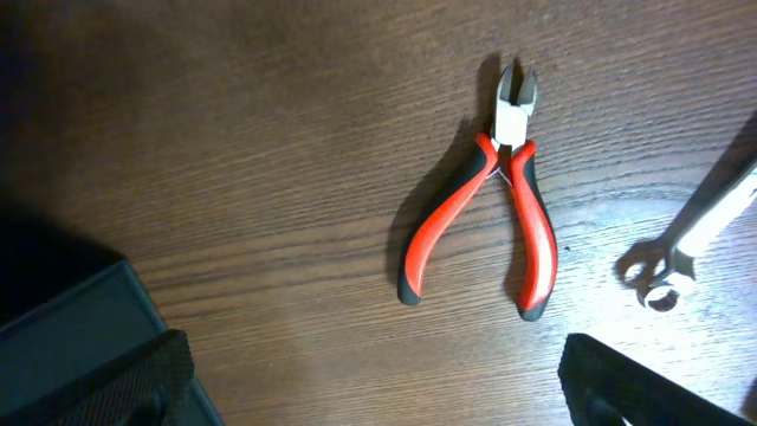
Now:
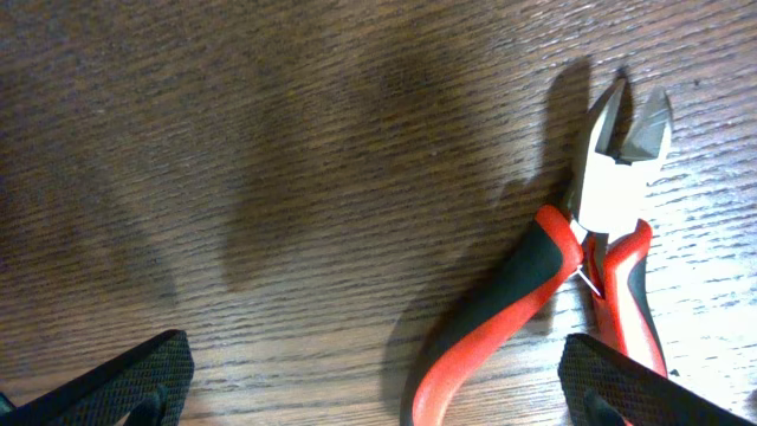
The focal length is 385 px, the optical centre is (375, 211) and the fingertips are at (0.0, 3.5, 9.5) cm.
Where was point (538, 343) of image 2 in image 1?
[483, 227]
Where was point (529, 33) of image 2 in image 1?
[467, 40]
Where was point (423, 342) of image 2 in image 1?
[412, 227]
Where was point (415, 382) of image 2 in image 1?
[406, 248]
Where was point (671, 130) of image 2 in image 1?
[541, 90]
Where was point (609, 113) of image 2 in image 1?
[506, 79]
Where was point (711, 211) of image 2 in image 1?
[573, 140]
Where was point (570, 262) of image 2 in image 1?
[491, 161]
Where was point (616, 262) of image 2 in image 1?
[516, 160]
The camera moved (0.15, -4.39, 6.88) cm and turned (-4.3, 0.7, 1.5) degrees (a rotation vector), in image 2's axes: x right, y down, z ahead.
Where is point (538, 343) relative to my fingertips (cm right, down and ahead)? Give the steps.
In image 1: (483, 227)
Lens distortion: small
With the camera's turn undone = (483, 227) rotated by (4.3, -0.7, -1.5) degrees = (478, 195)
Shift in y = 195 - 343 = -148 px
Pixels from centre = 195 - 211 = -16 px
Depth = (focal length · move down - pixels from centre · move ahead) / shift = (385 · (-4.39) - (-16) · 6.88) / (-148) = (-1690.15 - (-110.08)) / (-148) = -1580.07 / (-148) = 10.7 cm
Right of the camera = (x - centre x) · depth / focal length = (538 - 375) · 10.7 / 385 = 4.5 cm
Down from the camera = (y - centre y) · depth / focal length = (343 - 211) · 10.7 / 385 = 3.7 cm
Offset = (right, down, depth) - fingertips = (4.5, 3.7, 10.7) - (0.0, 3.5, 9.5) = (4.5, 0.2, 1.2) cm
Between the fingers? maybe
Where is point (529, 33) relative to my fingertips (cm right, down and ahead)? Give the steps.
In image 1: (467, 40)
Lens distortion: small
With the camera's turn undone = (467, 40) rotated by (4.3, -0.7, -1.5) degrees = (460, 2)
Shift in x = 460 - 529 = -69 px
Pixels from centre = 460 - 375 = 85 px
Depth = (focal length · move right - pixels from centre · move ahead) / shift = (385 · 0.15 - 85 · 6.88) / (-69) = (57.75 - 584.8) / (-69) = -527.05 / (-69) = 7.6 cm
Right of the camera = (x - centre x) · depth / focal length = (529 - 375) · 7.6 / 385 = 3.0 cm
Down from the camera = (y - centre y) · depth / focal length = (33 - 211) · 7.6 / 385 = -3.5 cm
Offset = (right, down, depth) - fingertips = (3.0, -3.5, 7.6) - (0.0, 3.5, 9.5) = (3.0, -7.0, -1.9) cm
Between the fingers? no
